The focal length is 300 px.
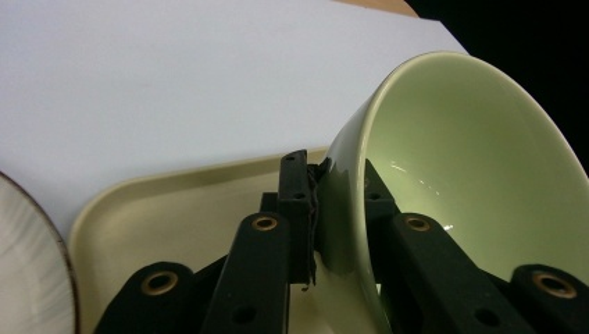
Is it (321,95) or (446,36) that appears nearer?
(321,95)

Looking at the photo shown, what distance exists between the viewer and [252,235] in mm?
69

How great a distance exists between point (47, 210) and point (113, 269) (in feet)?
0.142

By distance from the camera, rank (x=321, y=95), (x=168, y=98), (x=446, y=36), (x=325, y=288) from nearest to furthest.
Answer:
(x=325, y=288) < (x=168, y=98) < (x=321, y=95) < (x=446, y=36)

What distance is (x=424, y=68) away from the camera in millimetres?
128

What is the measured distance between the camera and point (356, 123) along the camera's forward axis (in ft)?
0.303

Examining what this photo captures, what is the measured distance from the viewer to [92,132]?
0.173 meters

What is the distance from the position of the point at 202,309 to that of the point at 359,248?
0.038 metres

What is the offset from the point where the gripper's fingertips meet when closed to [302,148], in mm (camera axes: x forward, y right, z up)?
(125, -4, 21)

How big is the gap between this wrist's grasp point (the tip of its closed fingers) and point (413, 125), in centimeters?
8.6

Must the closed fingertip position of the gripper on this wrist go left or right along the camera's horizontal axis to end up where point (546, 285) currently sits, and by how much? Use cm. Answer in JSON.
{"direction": "right", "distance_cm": 4.0}

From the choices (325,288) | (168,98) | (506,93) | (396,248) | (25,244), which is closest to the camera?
(396,248)

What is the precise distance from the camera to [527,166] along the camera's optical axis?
16.1 cm

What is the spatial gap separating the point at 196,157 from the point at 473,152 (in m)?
0.167

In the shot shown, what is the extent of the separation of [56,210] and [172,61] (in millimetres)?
133

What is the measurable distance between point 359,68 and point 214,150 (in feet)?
0.695

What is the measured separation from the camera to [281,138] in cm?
23.3

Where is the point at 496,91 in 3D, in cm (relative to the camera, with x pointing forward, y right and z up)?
(14.7, 10.0, 3.7)

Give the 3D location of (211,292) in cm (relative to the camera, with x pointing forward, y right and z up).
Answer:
(6.8, -1.9, -2.9)

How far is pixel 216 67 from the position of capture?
0.804 ft

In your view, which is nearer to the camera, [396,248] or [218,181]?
[396,248]

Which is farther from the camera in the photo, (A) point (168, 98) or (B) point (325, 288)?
(A) point (168, 98)

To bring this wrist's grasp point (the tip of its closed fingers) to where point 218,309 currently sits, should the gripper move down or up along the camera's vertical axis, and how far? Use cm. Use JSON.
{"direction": "down", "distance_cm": 1.7}

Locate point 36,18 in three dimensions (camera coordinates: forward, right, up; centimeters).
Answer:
(19.9, -17.1, 9.8)

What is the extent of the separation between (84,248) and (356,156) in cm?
13.1

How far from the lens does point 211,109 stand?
0.220 metres

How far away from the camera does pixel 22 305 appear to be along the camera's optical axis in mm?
115
